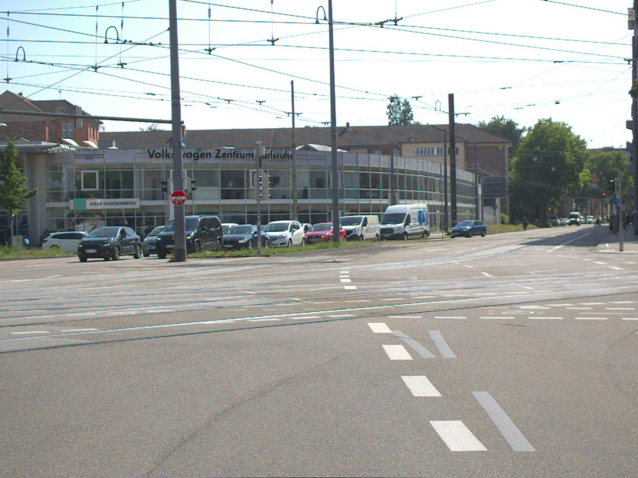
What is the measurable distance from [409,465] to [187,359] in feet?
21.6

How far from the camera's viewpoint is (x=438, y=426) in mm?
10625

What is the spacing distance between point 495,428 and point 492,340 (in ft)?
22.2

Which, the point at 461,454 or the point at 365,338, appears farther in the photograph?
the point at 365,338

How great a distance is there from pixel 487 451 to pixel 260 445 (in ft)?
5.32

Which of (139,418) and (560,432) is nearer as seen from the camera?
(560,432)

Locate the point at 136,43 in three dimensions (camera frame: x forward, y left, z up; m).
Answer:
(28.84, 3.86, 4.12)

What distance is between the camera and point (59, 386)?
13.0m

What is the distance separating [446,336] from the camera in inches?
701

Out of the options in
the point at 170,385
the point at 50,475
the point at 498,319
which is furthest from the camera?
the point at 498,319

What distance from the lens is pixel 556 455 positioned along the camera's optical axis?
30.7 feet

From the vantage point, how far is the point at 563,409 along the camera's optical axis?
38.0 ft

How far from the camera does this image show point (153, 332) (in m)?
18.4

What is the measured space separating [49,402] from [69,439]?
2.05 m

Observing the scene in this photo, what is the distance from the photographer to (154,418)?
10923 mm

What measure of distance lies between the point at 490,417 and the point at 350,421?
1148 millimetres

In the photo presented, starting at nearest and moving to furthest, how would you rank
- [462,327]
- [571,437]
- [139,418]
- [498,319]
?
1. [571,437]
2. [139,418]
3. [462,327]
4. [498,319]

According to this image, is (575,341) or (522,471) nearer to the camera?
(522,471)

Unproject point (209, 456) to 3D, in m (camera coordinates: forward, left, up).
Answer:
(9.18, 0.74, -1.45)

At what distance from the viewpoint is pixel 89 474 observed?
28.3ft

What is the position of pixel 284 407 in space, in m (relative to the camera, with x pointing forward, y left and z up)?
(11.69, 0.30, -1.43)

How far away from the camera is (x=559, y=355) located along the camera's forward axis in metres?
15.8

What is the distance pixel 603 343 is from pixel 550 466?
838 cm
